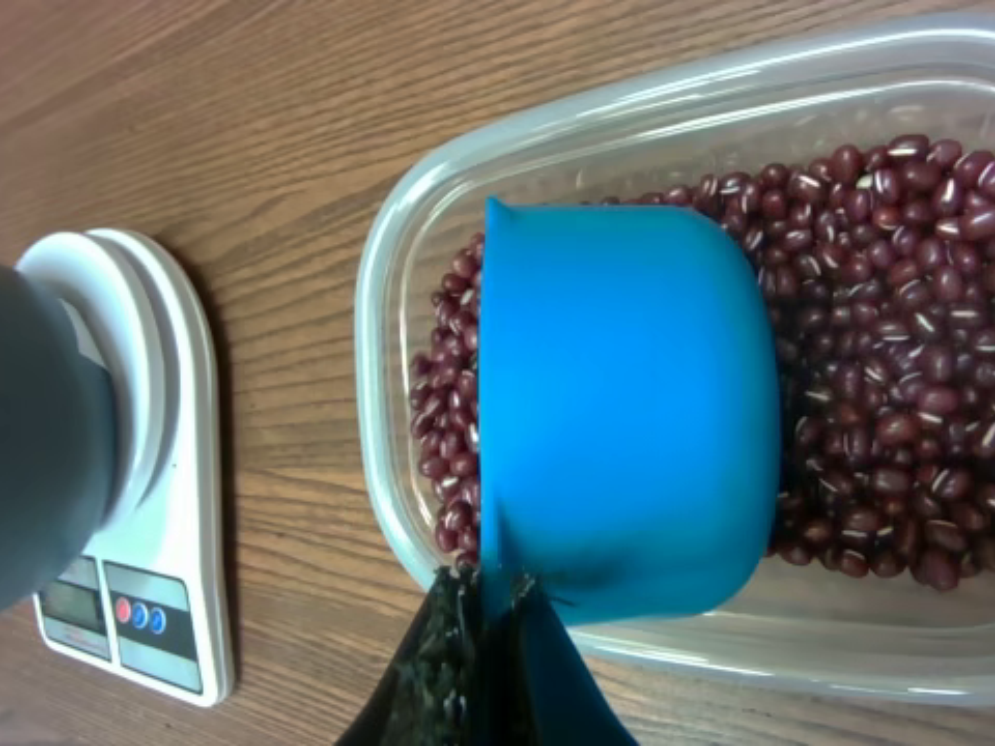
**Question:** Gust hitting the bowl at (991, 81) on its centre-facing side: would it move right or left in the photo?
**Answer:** right

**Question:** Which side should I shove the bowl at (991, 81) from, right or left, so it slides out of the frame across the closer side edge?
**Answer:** left

